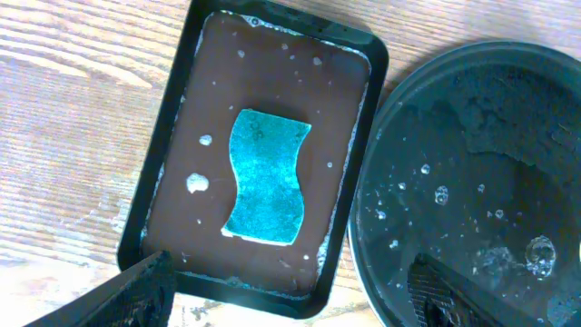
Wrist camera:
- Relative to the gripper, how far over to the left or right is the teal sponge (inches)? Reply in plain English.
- 1.0 inches to the left.
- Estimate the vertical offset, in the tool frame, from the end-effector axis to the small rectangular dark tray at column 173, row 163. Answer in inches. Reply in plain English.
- Move the gripper 2.0 inches down.
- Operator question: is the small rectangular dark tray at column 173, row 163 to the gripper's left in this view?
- yes
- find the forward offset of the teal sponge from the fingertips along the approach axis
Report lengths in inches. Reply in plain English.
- 6.9 inches ahead.
